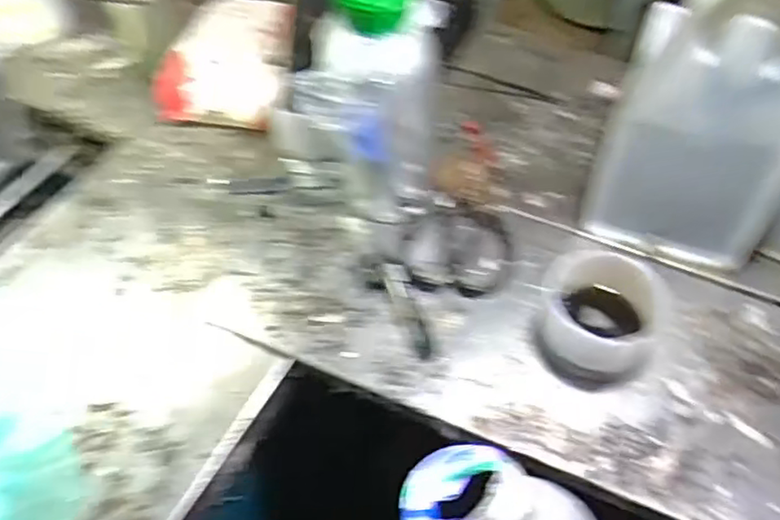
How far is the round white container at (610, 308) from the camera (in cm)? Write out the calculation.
Edge pixels: (535, 316), (669, 316)
True span: about 11.2 cm
Apparent span = 669 - 535 = 134 px
Focal length: about 650 px
Distance = focal length * true span / apparent span = 650 * 11.2 / 134 = 54.3 cm
